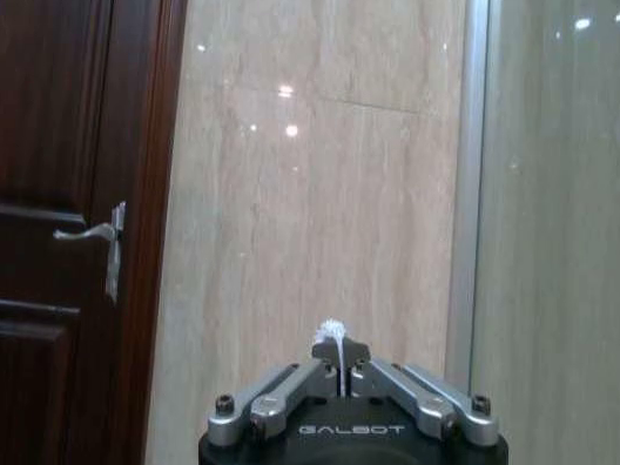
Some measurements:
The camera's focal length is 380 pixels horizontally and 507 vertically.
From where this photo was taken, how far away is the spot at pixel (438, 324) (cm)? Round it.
It's about 66 cm away.
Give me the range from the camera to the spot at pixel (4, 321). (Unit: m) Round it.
The spot at pixel (4, 321) sits about 0.74 m away.
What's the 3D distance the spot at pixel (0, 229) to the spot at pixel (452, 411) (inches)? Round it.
The distance is about 36 in.
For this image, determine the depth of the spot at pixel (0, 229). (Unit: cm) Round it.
75 cm, roughly.
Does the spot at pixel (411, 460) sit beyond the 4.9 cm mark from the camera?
yep
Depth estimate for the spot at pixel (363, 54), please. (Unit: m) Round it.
About 0.68 m from the camera.
